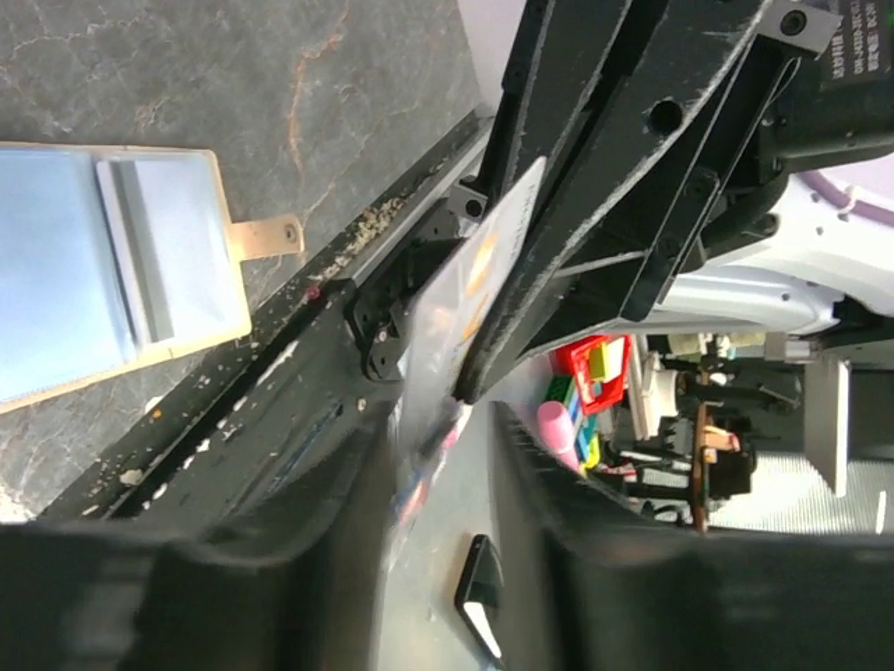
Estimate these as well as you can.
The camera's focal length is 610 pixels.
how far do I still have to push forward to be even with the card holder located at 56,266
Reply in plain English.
In the gripper's forward direction, the gap from the tips to the card holder located at 56,266 measures 105 mm.
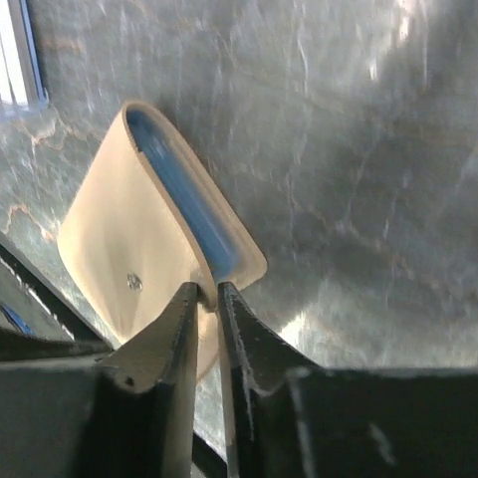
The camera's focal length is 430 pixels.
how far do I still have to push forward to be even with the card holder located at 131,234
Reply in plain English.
In the gripper's forward direction, the gap from the tips to the card holder located at 131,234 measures 27 mm.
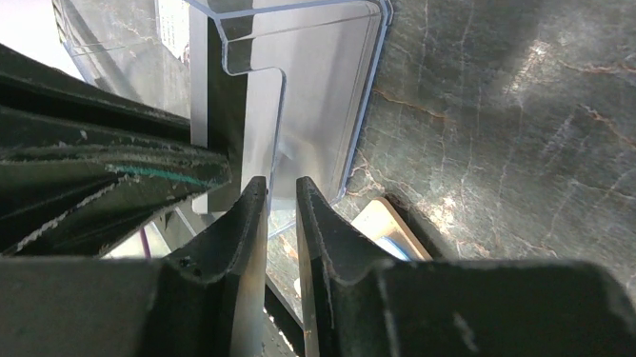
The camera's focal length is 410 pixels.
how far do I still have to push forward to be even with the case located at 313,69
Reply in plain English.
In the gripper's forward direction, the gap from the tips to the case located at 313,69 measures 19 mm.
